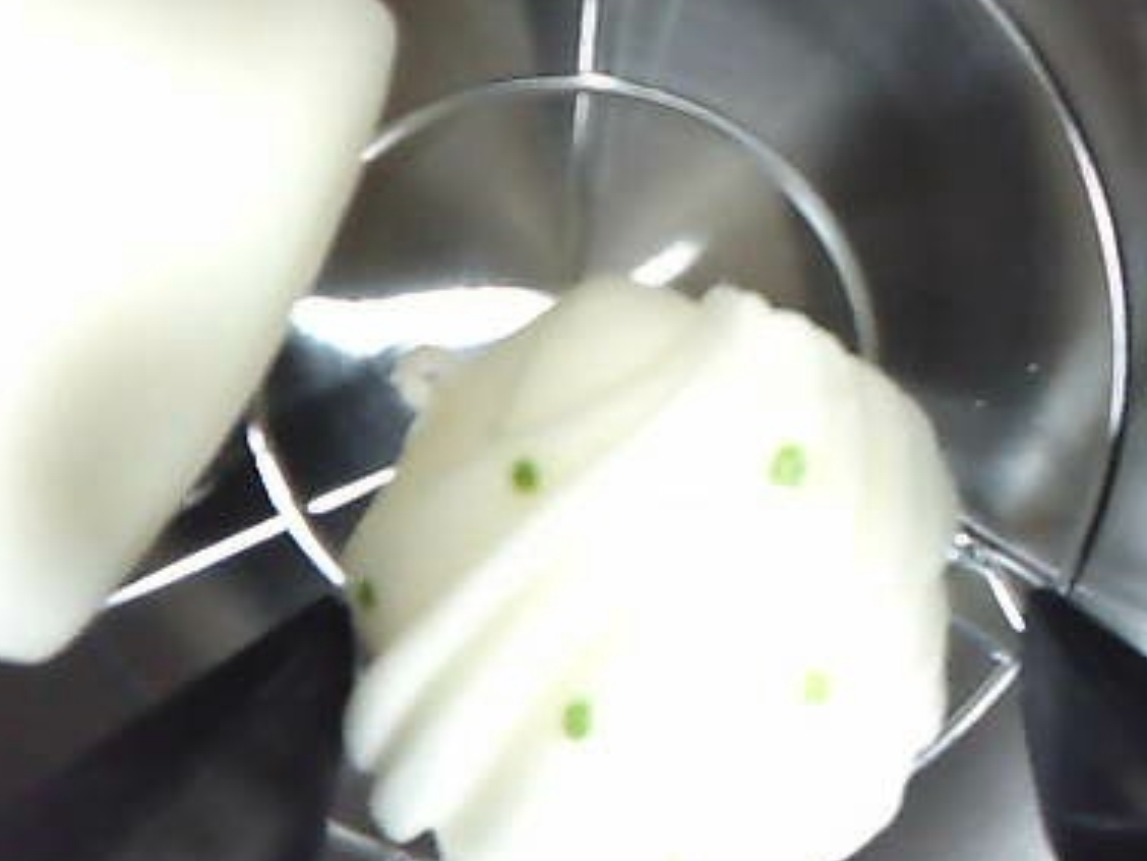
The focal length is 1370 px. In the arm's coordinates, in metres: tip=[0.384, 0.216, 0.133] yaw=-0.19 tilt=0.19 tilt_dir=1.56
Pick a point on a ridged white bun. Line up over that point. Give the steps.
Ridged white bun: pixel (629, 499)
Spot straight below the gripper: (694, 640)
Gap right in the picture ≈ -0.005 m
Gap up in the picture ≈ 0.019 m
Picture right, in the arm's axes = (cos(yaw), sin(yaw)) = (cos(-0.19), sin(-0.19)) = (0.982, -0.189)
Picture up, in the arm's axes = (-sin(yaw), cos(yaw)) = (0.189, 0.982)
Move = gap right * picture right + gap up * picture up = -0.005 * (0.982, -0.189) + 0.019 * (0.189, 0.982) = (-0.001, 0.020) m
Goal = tip + move = (0.384, 0.216) + (-0.001, 0.020) = (0.383, 0.236) m
Length of the move = sqrt((-0.001)^2 + 0.020^2) = 0.02002 m
Already lined up (within 0.02 m)? 0.02002 >= 0.02, so no
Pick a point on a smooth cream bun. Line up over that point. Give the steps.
Smooth cream bun: pixel (22, 224)
Spot straight below the gripper: (694, 640)
Gap right in the picture ≈ -0.043 m
Gap up in the picture ≈ 0.040 m
Picture right, in the arm's axes = (cos(yaw), sin(yaw)) = (cos(-0.19), sin(-0.19)) = (0.982, -0.189)
Picture up, in the arm's axes = (-sin(yaw), cos(yaw)) = (0.189, 0.982)
Move = gap right * picture right + gap up * picture up = -0.043 * (0.982, -0.189) + 0.040 * (0.189, 0.982) = (-0.035, 0.047) m
Goal = tip + move = (0.384, 0.216) + (-0.035, 0.047) = (0.349, 0.263) m
Length of the move = sqrt((-0.035)^2 + 0.047^2) = 0.059 m
Already lined up (within 0.02 m)? 0.059 >= 0.02, so no
